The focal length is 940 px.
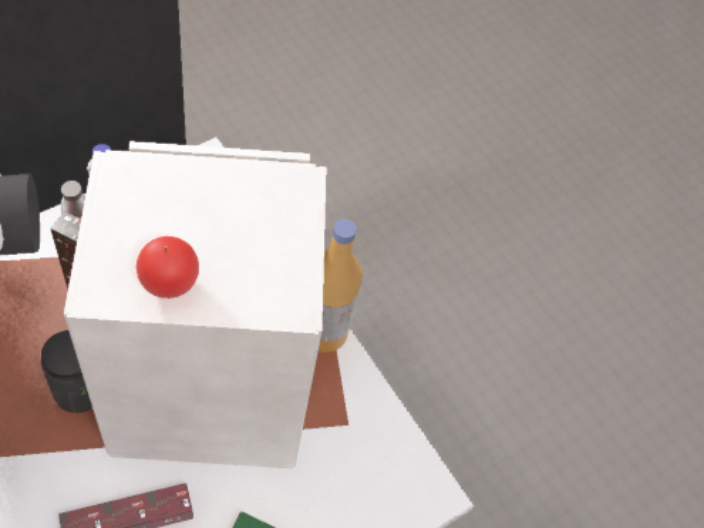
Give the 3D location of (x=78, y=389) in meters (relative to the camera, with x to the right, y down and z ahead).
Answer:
(-0.389, 0.179, 1.315)

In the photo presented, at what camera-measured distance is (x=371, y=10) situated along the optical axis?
9.478ft

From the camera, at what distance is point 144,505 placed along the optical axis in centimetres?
129.4

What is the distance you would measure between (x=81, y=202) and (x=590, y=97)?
1.80 m

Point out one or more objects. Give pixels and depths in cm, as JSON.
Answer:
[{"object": "jar", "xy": [64, 373], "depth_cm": 128.0}, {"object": "box", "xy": [125, 515], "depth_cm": 128.4}]

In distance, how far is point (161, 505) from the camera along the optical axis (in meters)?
1.30

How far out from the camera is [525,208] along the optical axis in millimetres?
2565

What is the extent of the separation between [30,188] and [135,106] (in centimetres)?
55.9

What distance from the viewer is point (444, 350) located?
231.5 cm

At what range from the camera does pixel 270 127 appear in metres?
2.61

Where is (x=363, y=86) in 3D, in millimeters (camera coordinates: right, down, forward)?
(32, -513, 2727)

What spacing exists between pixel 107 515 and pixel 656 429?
4.741ft

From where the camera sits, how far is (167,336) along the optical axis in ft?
3.35

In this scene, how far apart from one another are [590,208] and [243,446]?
1.56 m

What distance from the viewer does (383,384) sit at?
147.5cm
